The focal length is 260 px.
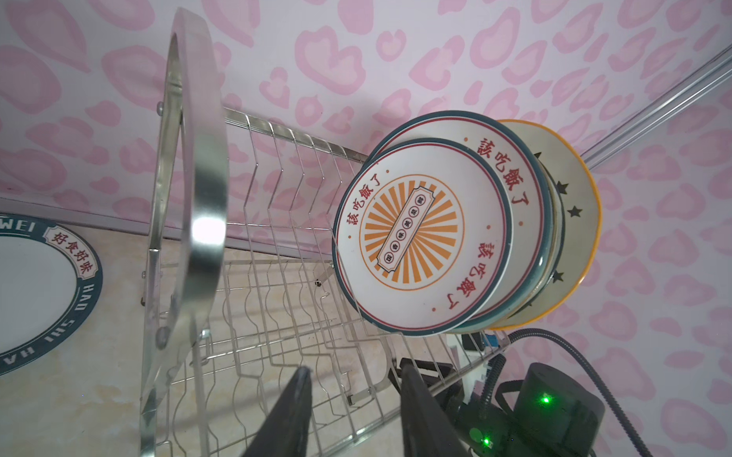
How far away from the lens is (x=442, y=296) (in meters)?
0.233

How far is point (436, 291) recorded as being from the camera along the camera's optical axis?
23.8 centimetres

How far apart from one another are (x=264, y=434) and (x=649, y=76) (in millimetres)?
754

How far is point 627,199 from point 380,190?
60.1 centimetres

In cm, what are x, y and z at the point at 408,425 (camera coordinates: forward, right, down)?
(8.2, 1.3, 5.8)

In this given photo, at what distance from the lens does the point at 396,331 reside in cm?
24.4

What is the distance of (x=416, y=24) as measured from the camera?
1.131ft

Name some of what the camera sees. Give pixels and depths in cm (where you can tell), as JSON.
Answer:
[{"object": "navy-rimmed lettered plate", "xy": [28, 289]}, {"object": "orange-sunburst plate", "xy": [415, 240], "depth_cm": 26.3}]

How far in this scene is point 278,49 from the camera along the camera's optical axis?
0.323 metres

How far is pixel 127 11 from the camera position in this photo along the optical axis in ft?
0.853

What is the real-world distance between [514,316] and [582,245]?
0.273 ft

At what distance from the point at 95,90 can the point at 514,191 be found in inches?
18.48

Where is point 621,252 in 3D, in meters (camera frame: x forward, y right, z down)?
(0.571, 0.530, 0.048)

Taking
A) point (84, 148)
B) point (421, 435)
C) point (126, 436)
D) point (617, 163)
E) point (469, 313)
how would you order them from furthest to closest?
point (617, 163)
point (84, 148)
point (126, 436)
point (469, 313)
point (421, 435)

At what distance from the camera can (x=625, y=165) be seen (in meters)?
0.587

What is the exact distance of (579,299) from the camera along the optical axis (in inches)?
24.06

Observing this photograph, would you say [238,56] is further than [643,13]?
No

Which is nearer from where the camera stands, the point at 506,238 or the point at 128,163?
the point at 506,238
